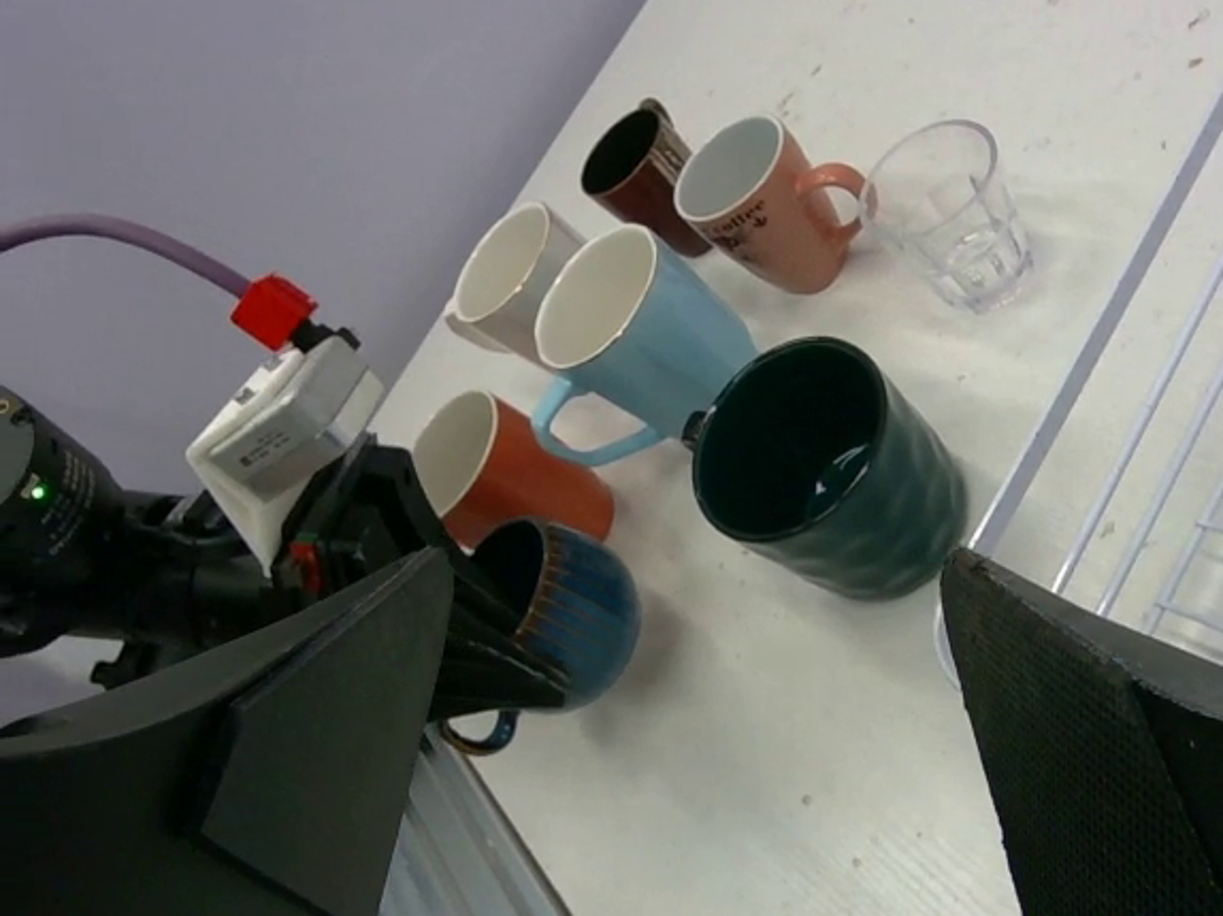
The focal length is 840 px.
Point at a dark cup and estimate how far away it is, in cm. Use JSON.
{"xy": [821, 471], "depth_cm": 39.3}
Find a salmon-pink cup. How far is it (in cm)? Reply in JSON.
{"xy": [740, 216], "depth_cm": 41.3}
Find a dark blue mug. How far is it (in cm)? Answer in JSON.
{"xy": [569, 591], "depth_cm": 35.5}
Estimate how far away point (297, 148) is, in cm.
71.4
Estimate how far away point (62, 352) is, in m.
0.666
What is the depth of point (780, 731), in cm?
36.4
